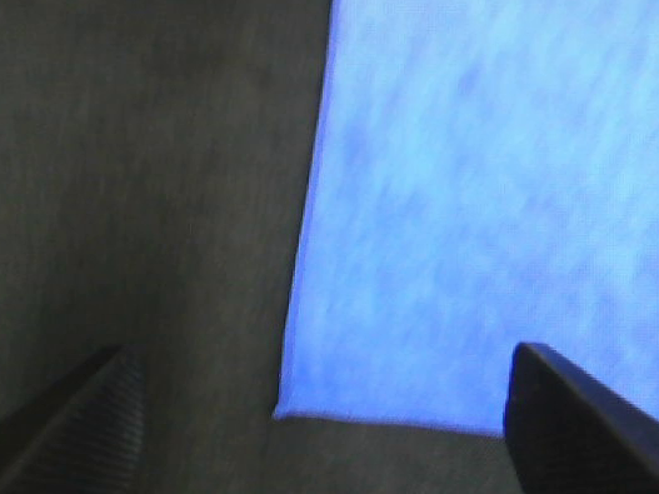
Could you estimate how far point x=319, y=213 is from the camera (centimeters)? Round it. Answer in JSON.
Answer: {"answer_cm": 33}
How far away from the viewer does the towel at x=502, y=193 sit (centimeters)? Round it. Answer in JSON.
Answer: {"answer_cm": 39}
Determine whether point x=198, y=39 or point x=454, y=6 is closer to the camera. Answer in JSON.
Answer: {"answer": "point x=198, y=39"}
